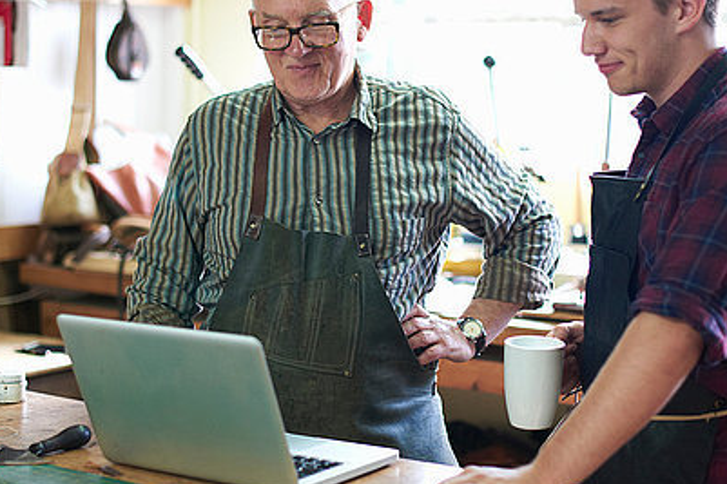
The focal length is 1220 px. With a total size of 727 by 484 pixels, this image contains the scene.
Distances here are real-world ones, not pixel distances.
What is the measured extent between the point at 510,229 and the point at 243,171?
0.60m

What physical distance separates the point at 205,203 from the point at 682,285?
3.81 feet

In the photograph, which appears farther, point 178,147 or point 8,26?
point 8,26

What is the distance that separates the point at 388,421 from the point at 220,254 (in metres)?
0.48

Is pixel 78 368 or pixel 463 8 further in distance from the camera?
pixel 463 8

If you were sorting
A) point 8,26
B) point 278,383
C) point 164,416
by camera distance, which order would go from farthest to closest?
point 8,26 → point 278,383 → point 164,416

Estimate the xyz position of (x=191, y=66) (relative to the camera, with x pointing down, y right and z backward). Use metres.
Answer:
(-0.61, -0.60, -4.24)

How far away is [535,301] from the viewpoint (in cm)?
265

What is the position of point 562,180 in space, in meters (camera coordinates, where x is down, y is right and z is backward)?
(-0.26, 0.84, -5.12)

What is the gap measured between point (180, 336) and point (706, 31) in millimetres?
955

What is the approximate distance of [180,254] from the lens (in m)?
2.52

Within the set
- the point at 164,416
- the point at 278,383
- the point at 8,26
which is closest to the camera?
the point at 164,416

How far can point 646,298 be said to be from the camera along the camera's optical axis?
169cm

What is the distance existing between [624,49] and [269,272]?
0.86 meters

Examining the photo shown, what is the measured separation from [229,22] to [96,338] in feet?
13.5

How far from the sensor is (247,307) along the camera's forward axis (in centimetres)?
243

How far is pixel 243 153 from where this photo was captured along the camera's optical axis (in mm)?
2540

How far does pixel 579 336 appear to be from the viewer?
2.24 meters

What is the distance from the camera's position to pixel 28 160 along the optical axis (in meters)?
5.29

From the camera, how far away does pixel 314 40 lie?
244 centimetres

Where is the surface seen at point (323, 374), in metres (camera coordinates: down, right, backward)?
(0.26, -0.08, -2.38)

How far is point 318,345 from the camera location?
239 cm

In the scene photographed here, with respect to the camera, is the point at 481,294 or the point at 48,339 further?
the point at 48,339
